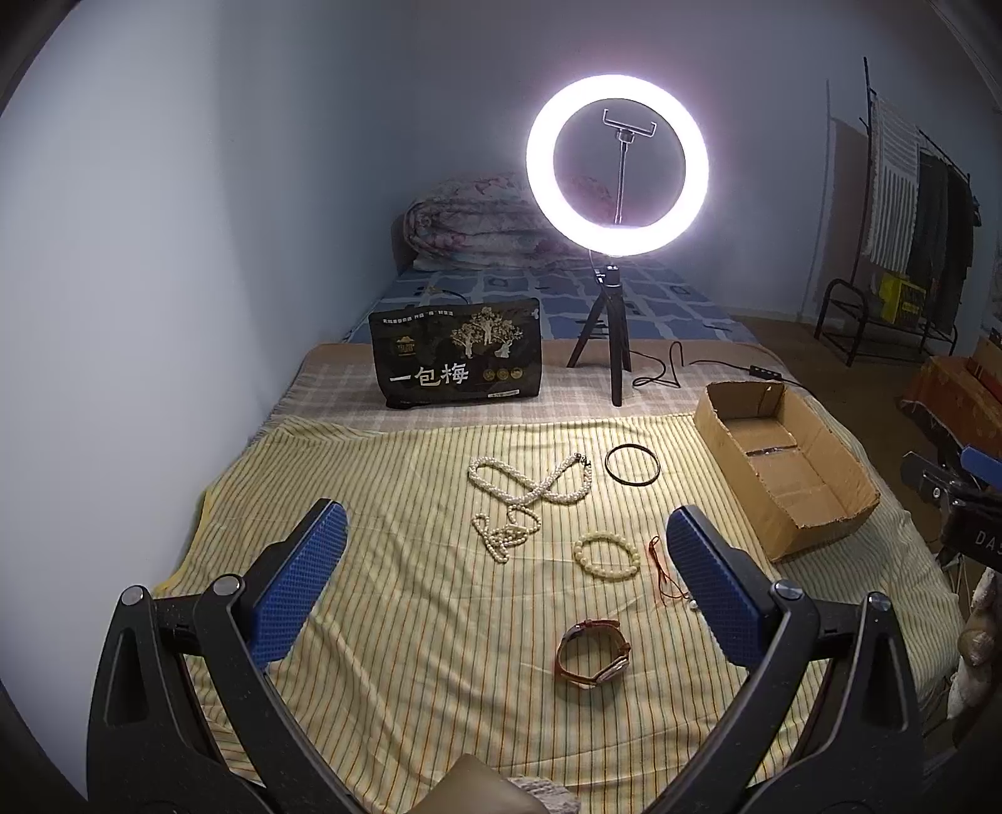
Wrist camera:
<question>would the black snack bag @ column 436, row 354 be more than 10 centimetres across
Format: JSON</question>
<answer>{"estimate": true}</answer>
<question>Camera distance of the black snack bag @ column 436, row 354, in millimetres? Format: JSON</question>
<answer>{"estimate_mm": 532}</answer>
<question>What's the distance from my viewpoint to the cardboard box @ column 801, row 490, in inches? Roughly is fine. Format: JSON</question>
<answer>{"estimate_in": 15}</answer>
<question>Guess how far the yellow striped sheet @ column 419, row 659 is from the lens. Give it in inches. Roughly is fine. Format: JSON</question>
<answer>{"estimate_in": 10}</answer>
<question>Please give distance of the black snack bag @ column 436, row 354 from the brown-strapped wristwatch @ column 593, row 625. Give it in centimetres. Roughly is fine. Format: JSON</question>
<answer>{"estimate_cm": 40}</answer>
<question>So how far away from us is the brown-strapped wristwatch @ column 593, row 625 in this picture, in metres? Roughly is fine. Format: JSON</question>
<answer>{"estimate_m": 0.27}</answer>
